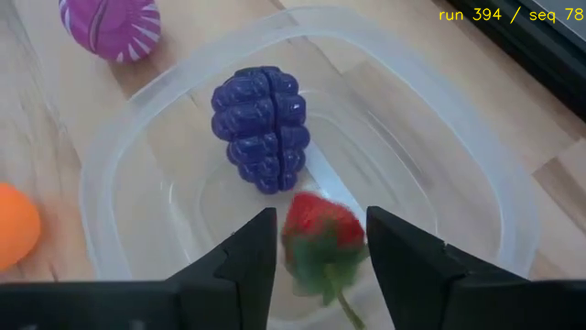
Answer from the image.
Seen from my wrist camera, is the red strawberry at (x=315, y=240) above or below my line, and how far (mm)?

3 millimeters down.

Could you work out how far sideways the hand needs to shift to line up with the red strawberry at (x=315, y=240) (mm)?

3 millimeters to the left.

